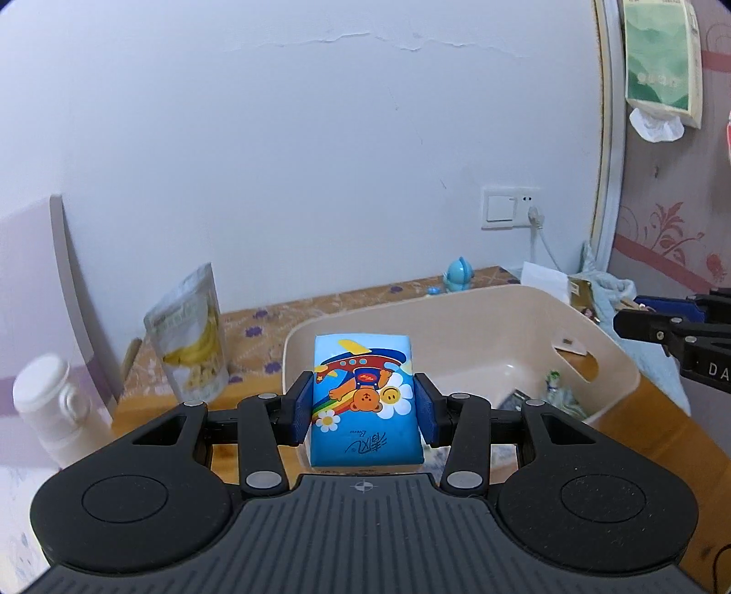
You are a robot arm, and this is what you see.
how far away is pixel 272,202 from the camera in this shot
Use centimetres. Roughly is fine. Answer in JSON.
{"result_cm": 53}
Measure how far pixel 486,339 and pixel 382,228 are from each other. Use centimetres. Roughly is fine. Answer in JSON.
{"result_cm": 30}
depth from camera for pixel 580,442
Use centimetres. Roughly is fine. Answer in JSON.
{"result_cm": 7}
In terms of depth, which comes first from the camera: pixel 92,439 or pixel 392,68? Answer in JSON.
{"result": "pixel 92,439"}
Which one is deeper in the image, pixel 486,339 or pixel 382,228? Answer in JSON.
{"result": "pixel 382,228"}
